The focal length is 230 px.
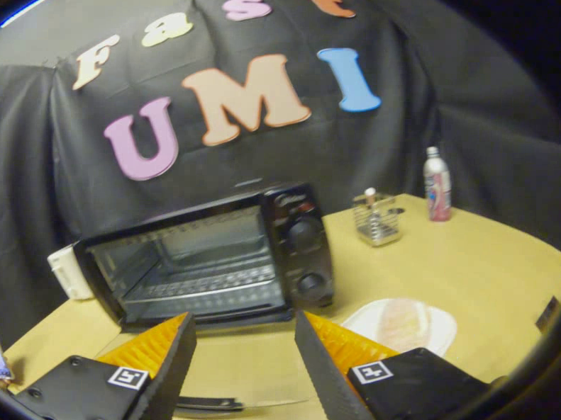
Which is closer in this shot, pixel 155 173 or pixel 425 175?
pixel 425 175

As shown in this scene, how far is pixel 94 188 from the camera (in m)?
0.74

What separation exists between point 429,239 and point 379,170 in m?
0.42

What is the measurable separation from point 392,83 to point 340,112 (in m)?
0.30

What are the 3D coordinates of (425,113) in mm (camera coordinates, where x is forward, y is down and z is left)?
(746, -465, -624)

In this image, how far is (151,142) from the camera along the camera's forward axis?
0.72 meters

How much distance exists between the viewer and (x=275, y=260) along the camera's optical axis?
0.27m

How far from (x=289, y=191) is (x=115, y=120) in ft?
2.89

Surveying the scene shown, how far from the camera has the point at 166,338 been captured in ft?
0.30

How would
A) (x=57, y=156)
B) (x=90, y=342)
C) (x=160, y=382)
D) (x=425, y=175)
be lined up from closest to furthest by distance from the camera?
1. (x=160, y=382)
2. (x=90, y=342)
3. (x=425, y=175)
4. (x=57, y=156)

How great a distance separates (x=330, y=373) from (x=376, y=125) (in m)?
0.87

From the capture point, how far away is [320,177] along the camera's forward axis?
0.79 meters

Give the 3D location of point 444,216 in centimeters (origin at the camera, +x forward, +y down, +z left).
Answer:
(47.6, 0.9, -41.5)

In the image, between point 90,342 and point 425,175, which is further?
point 425,175

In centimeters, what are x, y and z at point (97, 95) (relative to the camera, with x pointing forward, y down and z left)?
(64.9, -60.3, 75.6)

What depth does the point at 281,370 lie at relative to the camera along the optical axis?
202 mm

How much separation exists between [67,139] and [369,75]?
1.29 meters

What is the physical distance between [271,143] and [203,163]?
0.800ft

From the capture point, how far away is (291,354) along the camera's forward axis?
8.93 inches

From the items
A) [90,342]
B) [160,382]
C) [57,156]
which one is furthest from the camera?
[57,156]

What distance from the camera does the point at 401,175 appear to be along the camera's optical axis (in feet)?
2.63

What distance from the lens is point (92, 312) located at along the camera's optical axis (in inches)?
13.99
